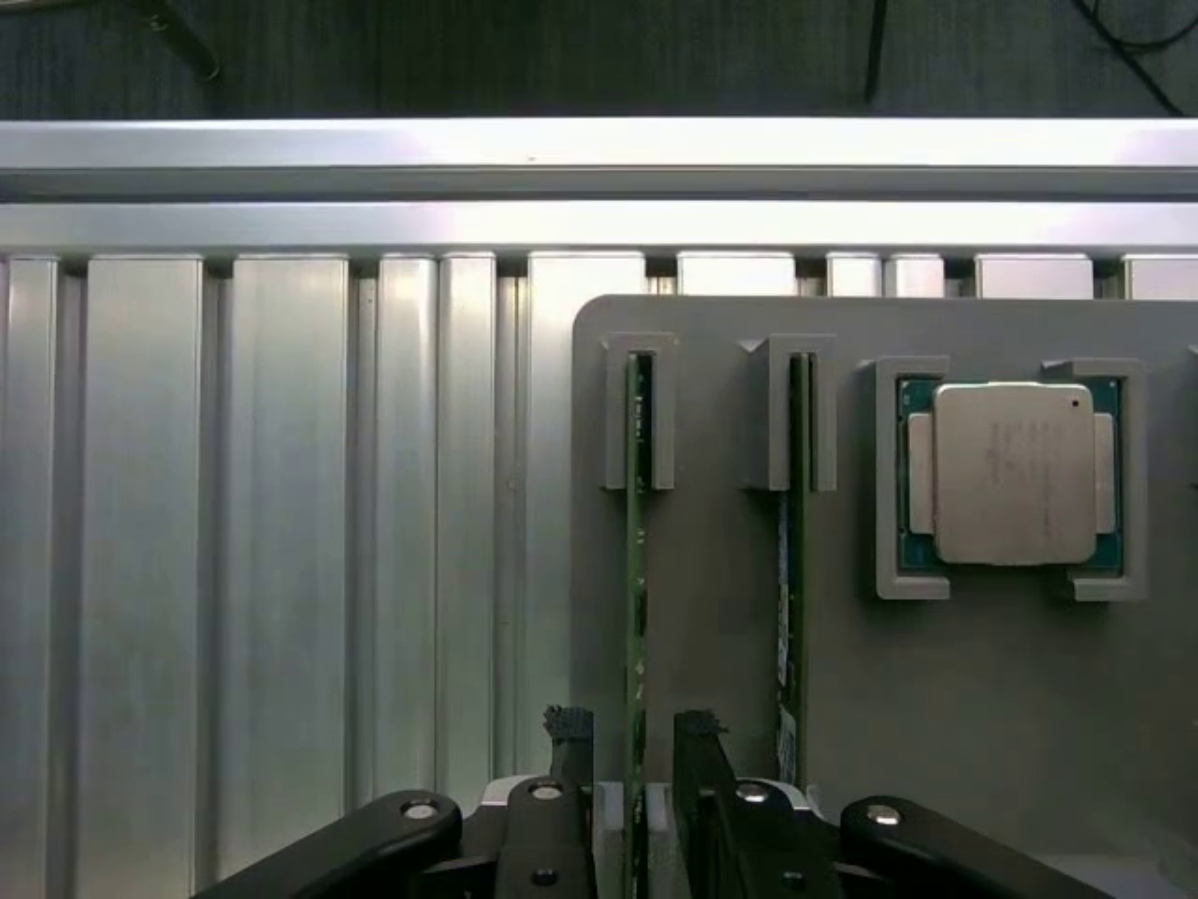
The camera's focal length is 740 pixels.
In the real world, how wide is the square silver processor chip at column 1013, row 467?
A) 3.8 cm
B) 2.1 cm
A
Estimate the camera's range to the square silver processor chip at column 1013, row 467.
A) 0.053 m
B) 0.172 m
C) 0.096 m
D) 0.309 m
B
